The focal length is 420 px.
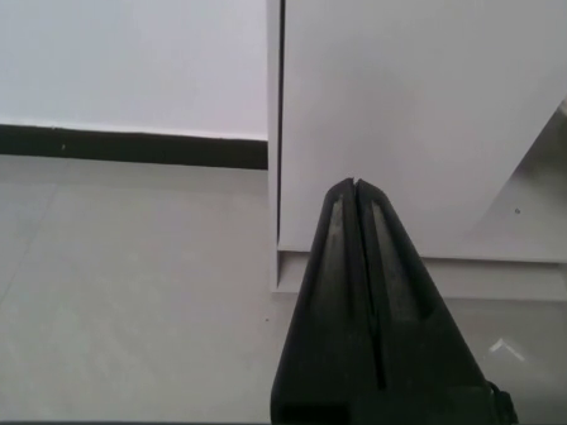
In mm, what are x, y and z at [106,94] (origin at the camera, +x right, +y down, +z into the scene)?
(-281, -189, 685)

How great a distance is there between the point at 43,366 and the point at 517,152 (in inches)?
25.32

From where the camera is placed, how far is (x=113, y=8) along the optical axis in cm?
57.5

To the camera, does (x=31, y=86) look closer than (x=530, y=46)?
No

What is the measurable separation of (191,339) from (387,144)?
0.407 meters

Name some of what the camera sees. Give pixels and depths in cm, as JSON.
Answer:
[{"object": "floor", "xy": [95, 282], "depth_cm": 65.4}]

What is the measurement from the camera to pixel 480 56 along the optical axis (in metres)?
0.304

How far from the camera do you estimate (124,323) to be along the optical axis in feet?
2.032

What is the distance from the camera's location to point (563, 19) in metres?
0.277

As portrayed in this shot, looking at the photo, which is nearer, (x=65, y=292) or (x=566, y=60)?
(x=566, y=60)

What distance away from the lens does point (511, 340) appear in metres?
0.618

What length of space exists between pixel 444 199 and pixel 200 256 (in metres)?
0.404

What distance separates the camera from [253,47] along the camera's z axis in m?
0.605

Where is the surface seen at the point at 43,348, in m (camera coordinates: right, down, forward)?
(-0.329, 0.188, 0.597)

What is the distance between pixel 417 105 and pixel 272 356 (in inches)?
16.25

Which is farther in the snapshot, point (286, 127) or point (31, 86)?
point (31, 86)

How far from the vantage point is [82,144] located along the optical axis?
0.756m

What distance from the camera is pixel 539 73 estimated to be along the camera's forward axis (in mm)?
312
